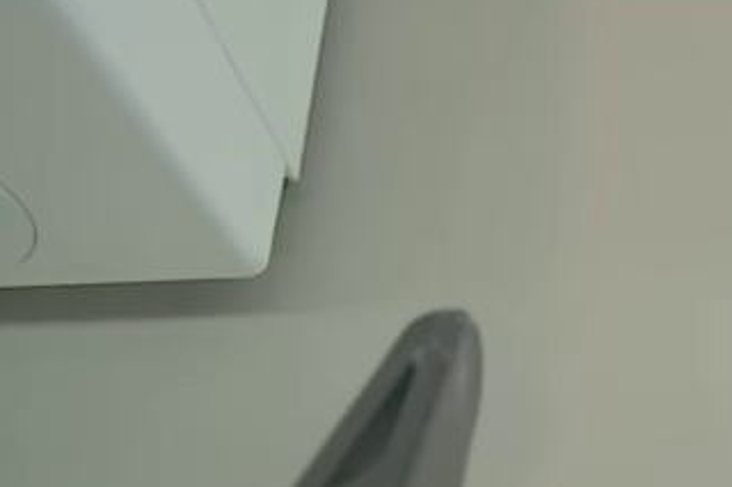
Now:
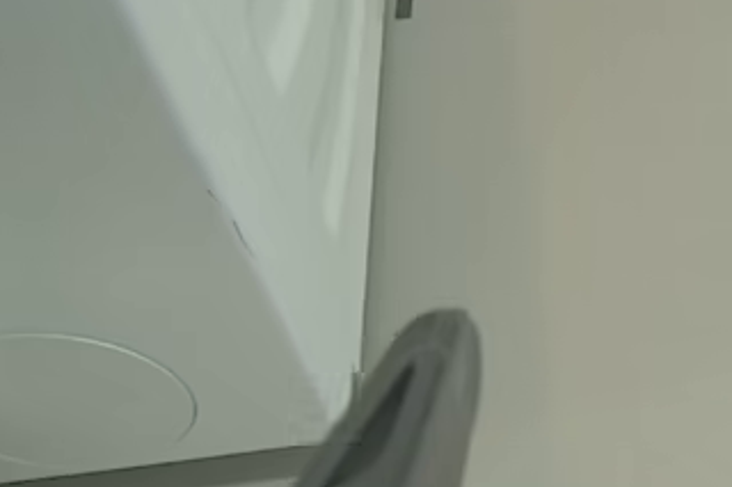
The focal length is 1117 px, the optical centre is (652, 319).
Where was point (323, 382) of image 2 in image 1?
[223, 202]
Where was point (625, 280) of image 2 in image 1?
[682, 76]
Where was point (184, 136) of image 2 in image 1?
out of view
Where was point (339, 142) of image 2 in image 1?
out of view
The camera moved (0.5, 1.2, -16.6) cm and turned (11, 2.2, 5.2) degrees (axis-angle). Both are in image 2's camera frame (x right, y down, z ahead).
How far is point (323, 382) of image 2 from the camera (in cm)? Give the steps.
Same point in image 1: (223, 202)
Lens distortion: small
With the camera's turn undone = (223, 202) rotated by (-11, -2.2, -5.2) degrees = (173, 459)
Parallax in x = 173 - 323 = -150 px
Pixels from centre = 173 - 652 = -479 px
Depth = (focal length · move right - pixels from centre · move ahead) / parallax = (1117 · 0.5 - (-479) · (-16.6)) / (-150) = (558.5 - 7951.4) / (-150) = -7392.9 / (-150) = 49.3 cm
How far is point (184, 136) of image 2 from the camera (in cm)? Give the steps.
Same point in image 1: out of view, so can't triangulate
Depth by eye ≈ 37.5 cm
